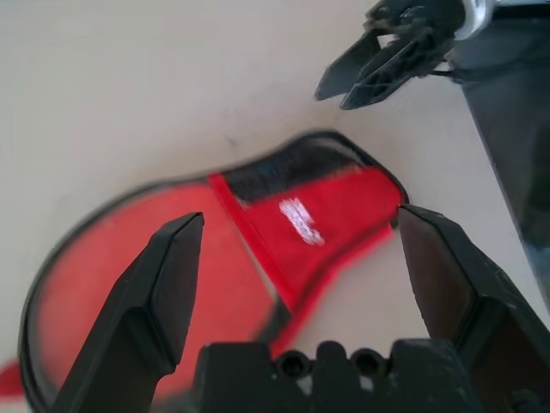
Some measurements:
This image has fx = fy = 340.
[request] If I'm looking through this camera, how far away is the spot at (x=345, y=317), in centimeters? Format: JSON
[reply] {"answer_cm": 23.2}
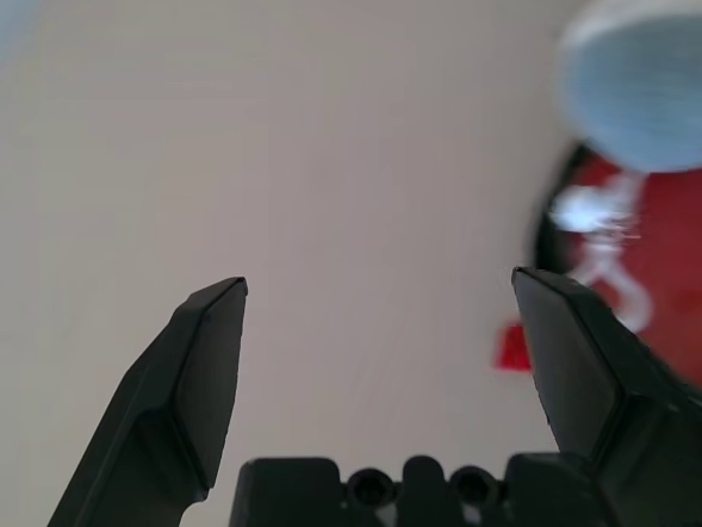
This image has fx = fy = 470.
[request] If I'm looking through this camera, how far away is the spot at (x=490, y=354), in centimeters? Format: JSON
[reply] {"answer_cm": 23.1}
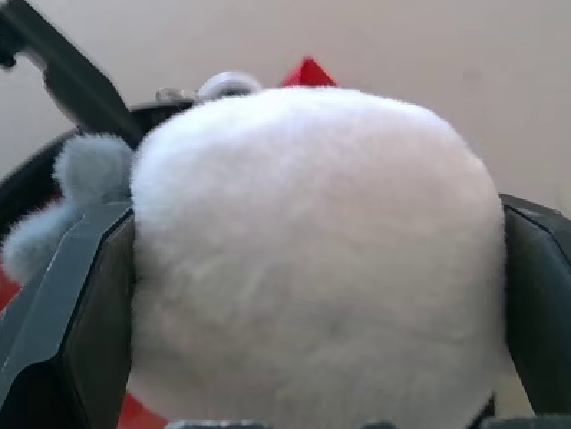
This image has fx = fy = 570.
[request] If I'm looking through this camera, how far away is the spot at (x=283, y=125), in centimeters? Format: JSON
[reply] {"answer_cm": 10.3}
